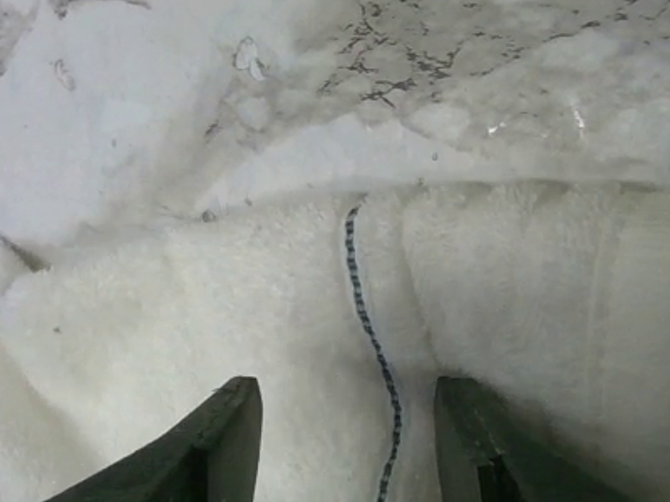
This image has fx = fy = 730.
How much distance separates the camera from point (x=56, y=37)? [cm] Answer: 24cm.
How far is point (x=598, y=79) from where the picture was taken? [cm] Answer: 12cm.
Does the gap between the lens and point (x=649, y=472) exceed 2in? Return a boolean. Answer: True
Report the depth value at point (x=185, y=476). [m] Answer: 0.10m.
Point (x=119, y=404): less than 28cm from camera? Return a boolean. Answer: True
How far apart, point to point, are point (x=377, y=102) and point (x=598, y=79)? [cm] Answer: 5cm.
